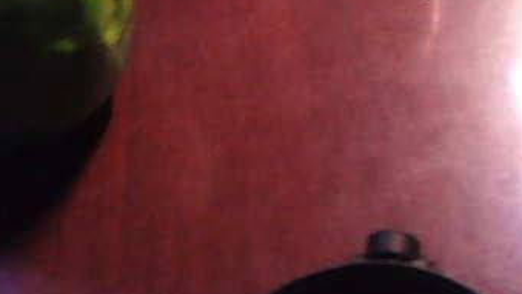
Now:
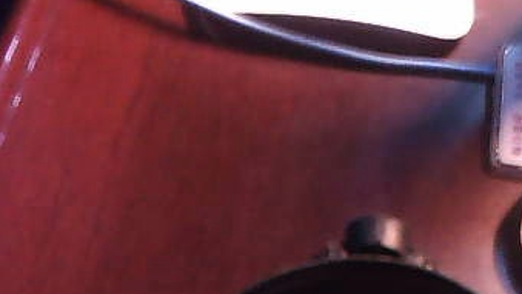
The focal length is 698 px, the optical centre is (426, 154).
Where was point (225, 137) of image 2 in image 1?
out of view
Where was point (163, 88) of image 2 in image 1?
out of view
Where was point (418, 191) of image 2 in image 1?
out of view
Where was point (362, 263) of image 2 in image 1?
on the gripper
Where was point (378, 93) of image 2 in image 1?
out of view
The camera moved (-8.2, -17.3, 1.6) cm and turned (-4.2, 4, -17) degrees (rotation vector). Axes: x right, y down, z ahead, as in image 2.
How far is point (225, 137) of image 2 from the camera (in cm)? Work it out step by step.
Match in image 1: out of view, so can't triangulate
Depth ≈ 24.8 cm
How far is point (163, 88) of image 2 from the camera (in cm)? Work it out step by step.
Match in image 1: out of view, so can't triangulate
Depth ≈ 25.4 cm
